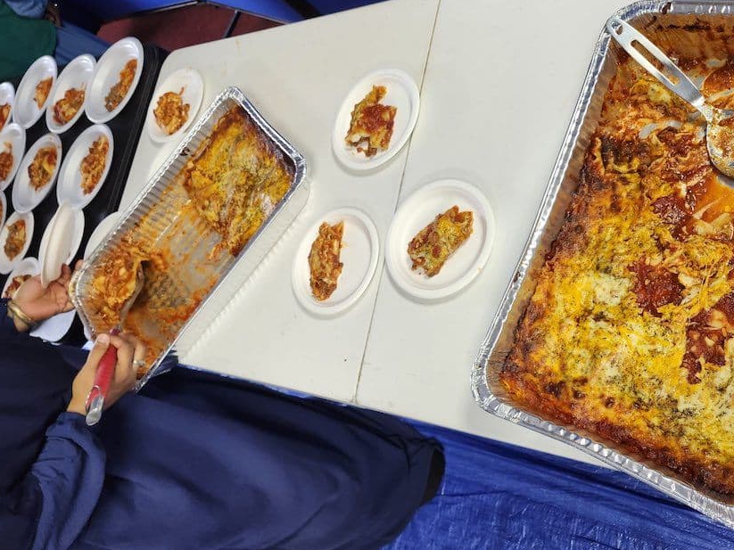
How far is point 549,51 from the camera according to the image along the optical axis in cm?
148

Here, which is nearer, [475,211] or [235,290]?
[475,211]

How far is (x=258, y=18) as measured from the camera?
357 cm

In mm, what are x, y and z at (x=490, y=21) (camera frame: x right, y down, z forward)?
(340, -700, 1600)

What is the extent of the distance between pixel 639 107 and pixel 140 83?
2.04 meters

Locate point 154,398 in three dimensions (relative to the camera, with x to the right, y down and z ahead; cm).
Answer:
(-56, 33, 160)

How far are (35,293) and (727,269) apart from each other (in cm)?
217

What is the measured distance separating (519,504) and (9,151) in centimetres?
289

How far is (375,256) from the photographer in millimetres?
1630

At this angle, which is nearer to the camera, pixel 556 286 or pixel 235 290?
pixel 556 286

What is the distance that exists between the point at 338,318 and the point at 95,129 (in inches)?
62.3

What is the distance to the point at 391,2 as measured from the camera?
183 centimetres

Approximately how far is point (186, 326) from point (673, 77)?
142cm

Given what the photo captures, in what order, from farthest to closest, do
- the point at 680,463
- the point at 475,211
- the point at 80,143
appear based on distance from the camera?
the point at 80,143 > the point at 475,211 > the point at 680,463

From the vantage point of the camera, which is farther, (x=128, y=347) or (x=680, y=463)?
(x=128, y=347)

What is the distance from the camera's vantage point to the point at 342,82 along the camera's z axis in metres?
1.88

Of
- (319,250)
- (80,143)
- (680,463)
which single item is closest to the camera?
(680,463)

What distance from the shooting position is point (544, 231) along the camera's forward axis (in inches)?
49.0

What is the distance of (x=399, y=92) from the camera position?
5.66 feet

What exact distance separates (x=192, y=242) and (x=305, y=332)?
54 centimetres

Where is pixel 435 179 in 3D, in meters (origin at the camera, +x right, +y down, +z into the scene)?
(0.19, -0.26, 1.59)

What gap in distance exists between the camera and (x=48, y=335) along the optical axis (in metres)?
2.31

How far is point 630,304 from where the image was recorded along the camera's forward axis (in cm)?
121
